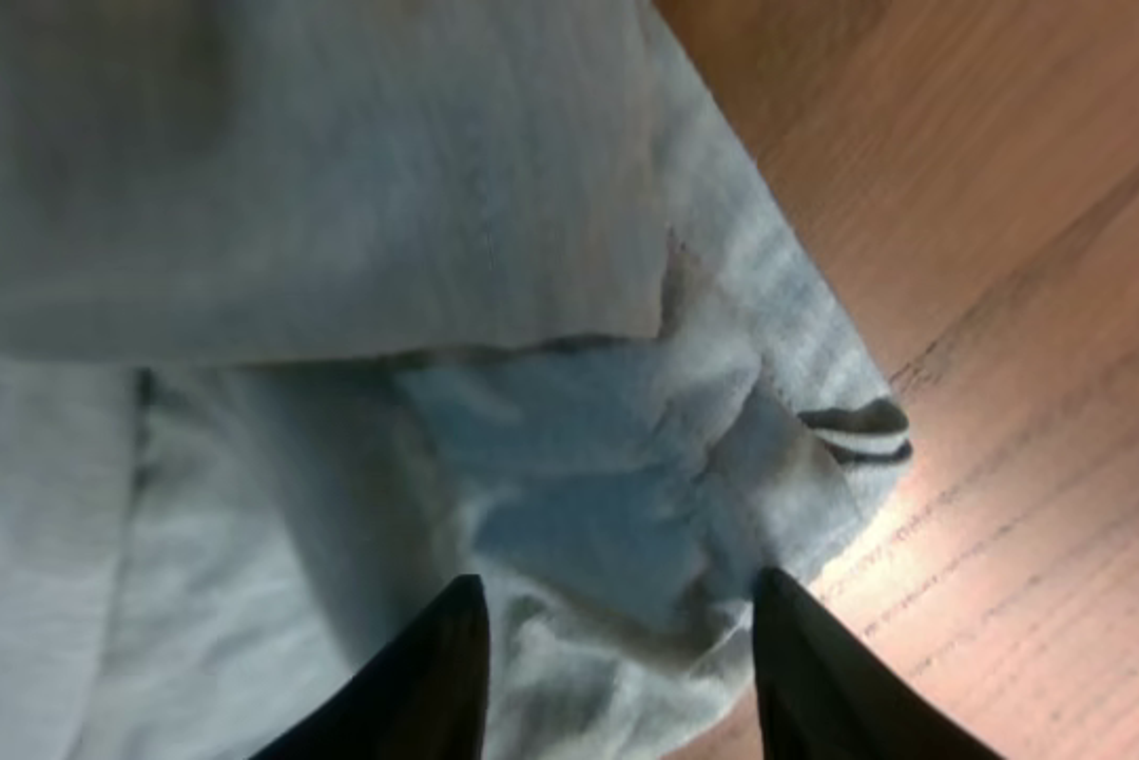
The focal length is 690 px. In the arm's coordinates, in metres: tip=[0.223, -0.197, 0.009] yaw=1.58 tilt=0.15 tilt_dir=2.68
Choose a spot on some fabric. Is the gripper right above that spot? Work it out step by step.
Fabric: pixel (606, 465)
Where the gripper would land: (607, 554)
Gap right in the picture ~ 0.000 m
Gap up in the picture ~ 0.015 m
Picture right, in the arm's axes = (cos(yaw), sin(yaw)) = (cos(1.58), sin(1.58)) = (-0.009, 1.000)
Picture up, in the arm's axes = (-sin(yaw), cos(yaw)) = (-1.000, -0.009)
Move = gap right * picture right + gap up * picture up = 0.000 * (-0.009, 1.000) + 0.015 * (-1.000, -0.009) = (-0.015, 0.000) m
Goal = tip + move = (0.223, -0.197) + (-0.015, 0.000) = (0.208, -0.197) m
Distance to move = sqrt((-0.015)**2 + 0.000**2) = 0.015 m
Lined up (within 0.02 m)? 0.015 < 0.02, so yes
